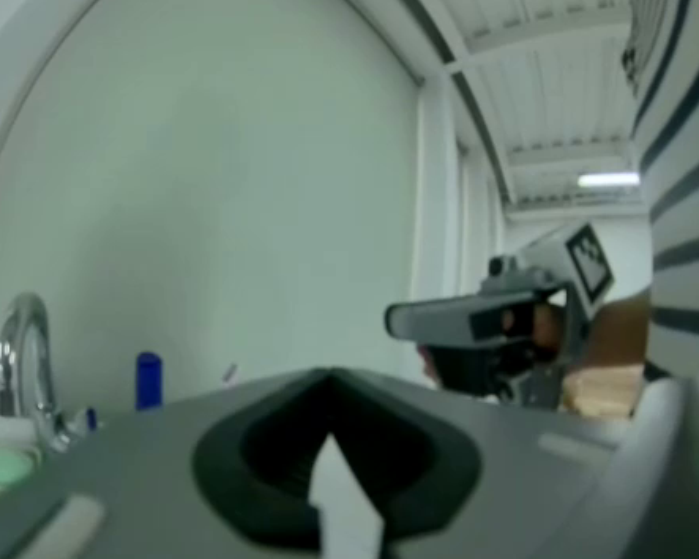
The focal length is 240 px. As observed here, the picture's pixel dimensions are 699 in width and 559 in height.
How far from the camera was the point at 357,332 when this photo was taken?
2.995ft

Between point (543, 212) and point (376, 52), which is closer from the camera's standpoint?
point (376, 52)

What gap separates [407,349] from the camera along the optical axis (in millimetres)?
1258

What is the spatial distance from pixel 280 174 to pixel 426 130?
1.168m

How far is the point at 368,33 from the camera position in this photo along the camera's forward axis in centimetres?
89.5

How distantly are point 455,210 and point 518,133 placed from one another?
5.782 ft

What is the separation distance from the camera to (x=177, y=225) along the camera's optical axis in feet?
1.348

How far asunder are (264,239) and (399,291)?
761 mm

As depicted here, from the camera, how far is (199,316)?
0.464 meters

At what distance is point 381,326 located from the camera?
1043 mm

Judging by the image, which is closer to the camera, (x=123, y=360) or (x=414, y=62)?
(x=123, y=360)

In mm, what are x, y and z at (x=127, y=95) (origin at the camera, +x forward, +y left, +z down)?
(276, 451, -368)

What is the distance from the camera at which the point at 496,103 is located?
1.672 m

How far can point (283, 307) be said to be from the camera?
2.100 ft

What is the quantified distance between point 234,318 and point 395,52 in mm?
1689

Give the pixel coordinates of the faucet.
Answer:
(40, 356)

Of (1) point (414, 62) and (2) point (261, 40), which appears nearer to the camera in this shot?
(2) point (261, 40)

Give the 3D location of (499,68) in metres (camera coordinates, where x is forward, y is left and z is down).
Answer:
(1.303, -1.238, -1.598)

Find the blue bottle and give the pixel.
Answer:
(145, 381)
